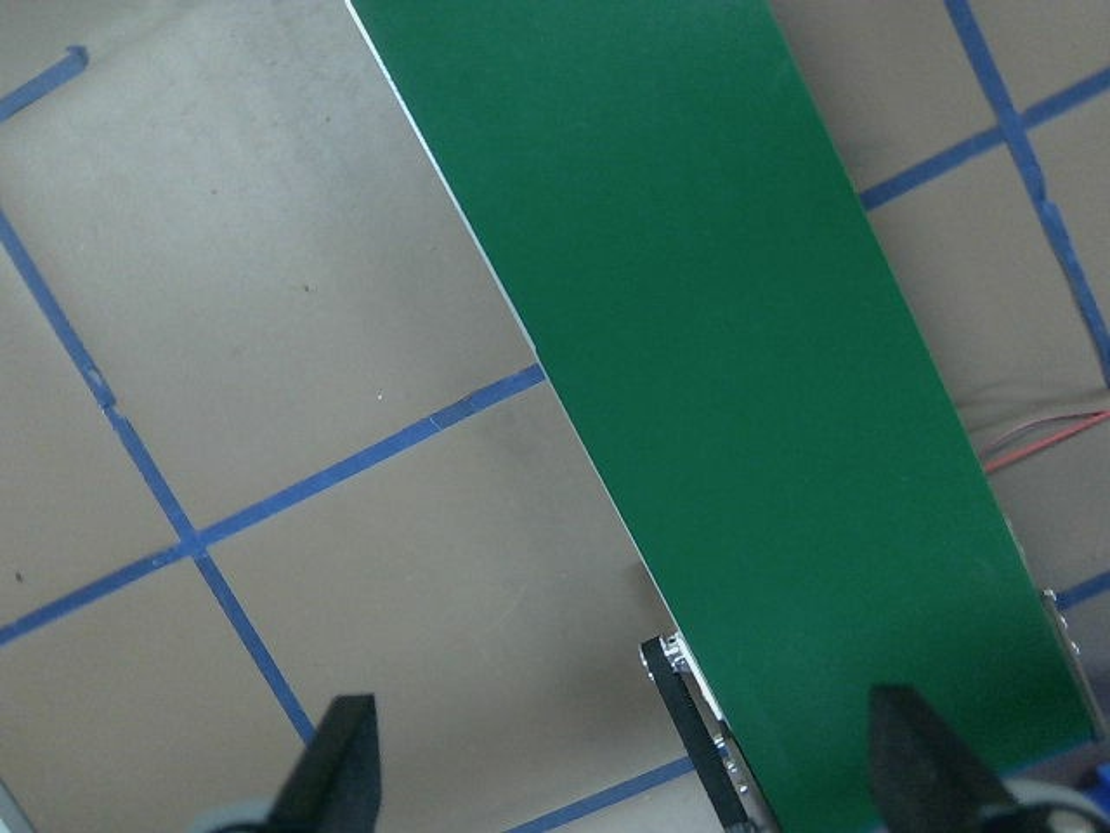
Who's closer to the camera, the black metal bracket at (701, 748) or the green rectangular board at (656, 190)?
green rectangular board
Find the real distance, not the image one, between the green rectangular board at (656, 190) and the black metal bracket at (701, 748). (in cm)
26.4
